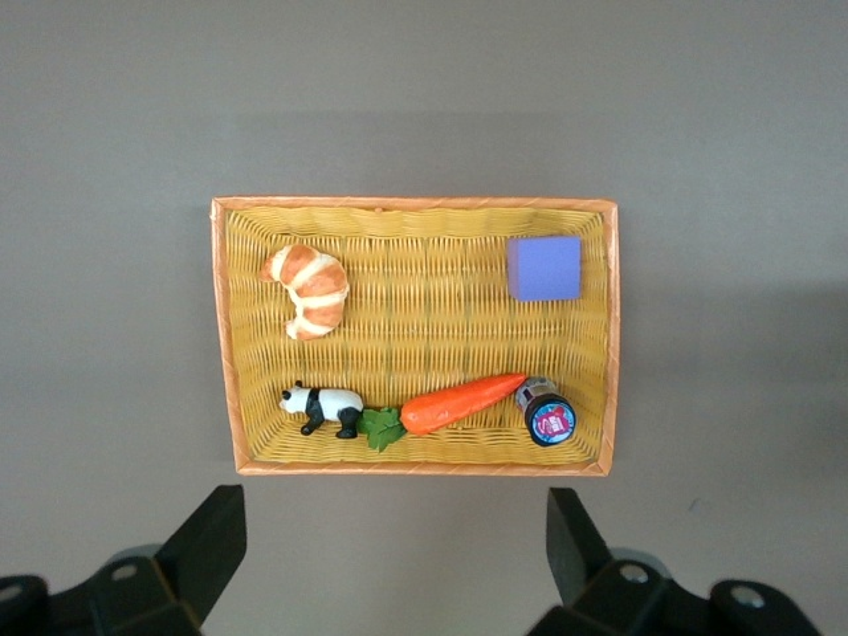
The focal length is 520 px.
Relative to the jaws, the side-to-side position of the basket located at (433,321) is 1.6 cm to the right.
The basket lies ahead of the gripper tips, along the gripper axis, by 40.8 cm.
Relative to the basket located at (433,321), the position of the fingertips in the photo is lower.
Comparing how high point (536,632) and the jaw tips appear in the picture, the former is lower.
